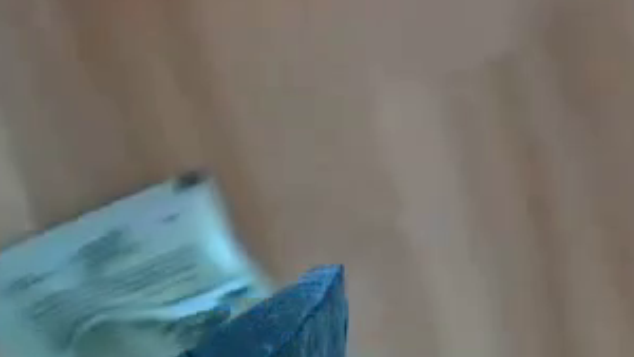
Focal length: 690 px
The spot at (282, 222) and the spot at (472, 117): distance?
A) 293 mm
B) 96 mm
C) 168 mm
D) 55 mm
D

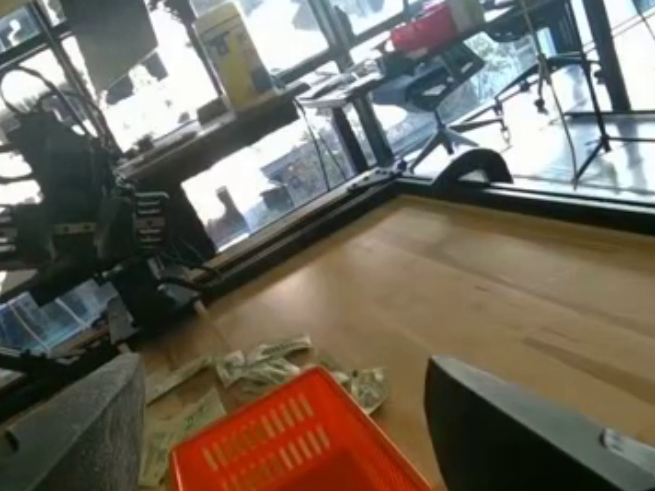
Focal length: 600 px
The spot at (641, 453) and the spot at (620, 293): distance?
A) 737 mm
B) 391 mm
B

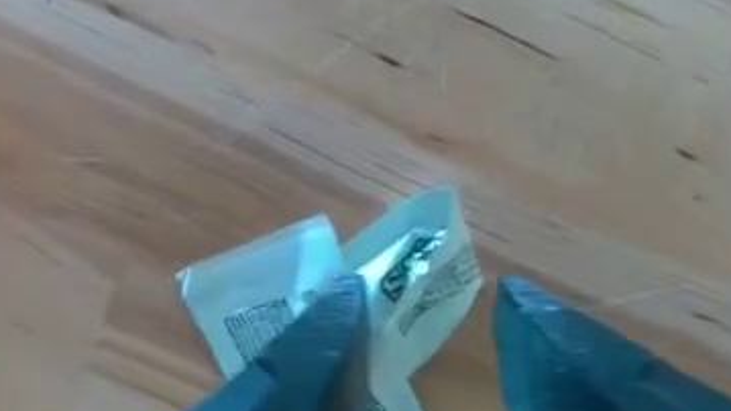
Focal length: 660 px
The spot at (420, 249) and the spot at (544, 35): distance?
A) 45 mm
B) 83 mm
A

